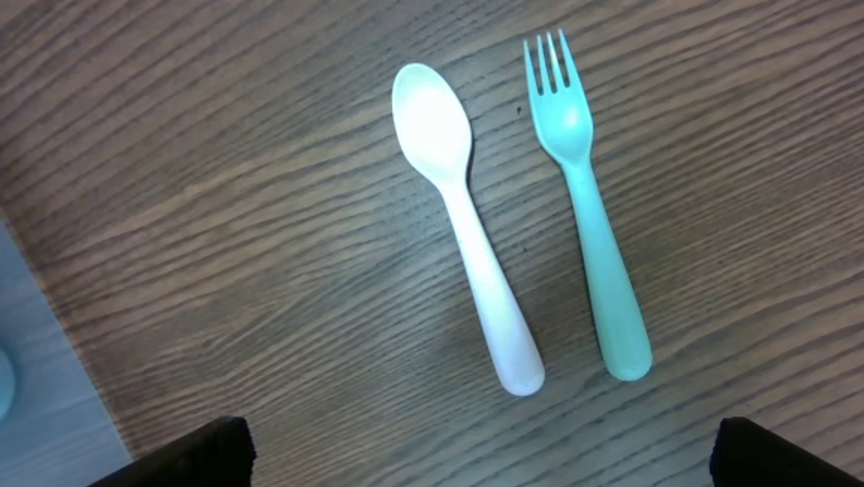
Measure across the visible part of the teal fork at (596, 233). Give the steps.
Physical size ≈ 16.2 cm
Edge pixels: (538, 36), (639, 377)
Size in the image = √((639 - 538)² + (377 - 36)²) = 356 px
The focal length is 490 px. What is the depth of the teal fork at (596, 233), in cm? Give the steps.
Depth = focal length × physical size / size in the image = 490 × 16.2 / 356 = 22.3 cm
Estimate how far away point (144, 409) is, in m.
0.253
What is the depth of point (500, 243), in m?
0.230
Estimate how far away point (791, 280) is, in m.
0.222
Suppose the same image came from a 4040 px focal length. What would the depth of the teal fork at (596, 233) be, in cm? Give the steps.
Depth = focal length × physical size / size in the image = 4040 × 16.2 / 356 = 183.8 cm
